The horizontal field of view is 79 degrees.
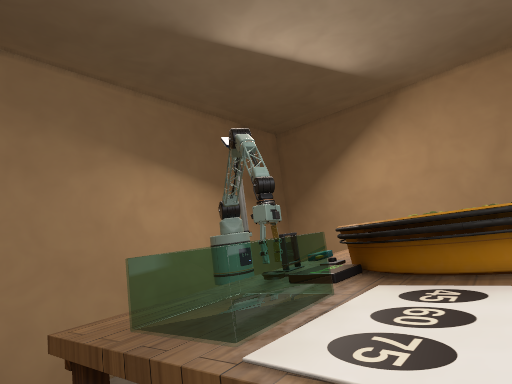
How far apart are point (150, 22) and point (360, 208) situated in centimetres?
330.7

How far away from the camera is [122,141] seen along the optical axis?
9.758ft

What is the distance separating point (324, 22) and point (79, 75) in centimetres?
217.7

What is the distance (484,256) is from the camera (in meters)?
0.846

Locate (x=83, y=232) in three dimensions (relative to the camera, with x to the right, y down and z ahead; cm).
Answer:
(-141.4, 33.2, 254.1)

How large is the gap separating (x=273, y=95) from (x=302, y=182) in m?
1.587

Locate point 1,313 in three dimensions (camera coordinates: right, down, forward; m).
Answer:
(-1.681, 0.803, 2.048)

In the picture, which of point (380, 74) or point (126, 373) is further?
point (380, 74)

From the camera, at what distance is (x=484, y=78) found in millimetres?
3441

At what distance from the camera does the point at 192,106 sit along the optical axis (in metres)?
3.717

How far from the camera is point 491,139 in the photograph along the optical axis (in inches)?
133.24

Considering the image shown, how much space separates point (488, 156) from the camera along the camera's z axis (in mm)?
3395

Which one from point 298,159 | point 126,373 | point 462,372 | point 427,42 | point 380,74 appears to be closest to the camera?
point 462,372

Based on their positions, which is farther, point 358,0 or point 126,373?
point 358,0

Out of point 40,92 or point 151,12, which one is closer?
point 151,12

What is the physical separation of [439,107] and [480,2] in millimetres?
1335

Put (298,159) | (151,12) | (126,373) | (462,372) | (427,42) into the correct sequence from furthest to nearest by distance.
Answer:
(298,159) → (427,42) → (151,12) → (126,373) → (462,372)

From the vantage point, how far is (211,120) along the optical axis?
401.9 cm

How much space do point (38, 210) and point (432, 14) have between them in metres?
3.527

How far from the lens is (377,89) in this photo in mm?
3936

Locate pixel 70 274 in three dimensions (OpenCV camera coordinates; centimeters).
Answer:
(-144.1, 64.1, 240.8)

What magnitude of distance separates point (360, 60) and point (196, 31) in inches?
67.62

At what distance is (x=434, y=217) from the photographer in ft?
2.910
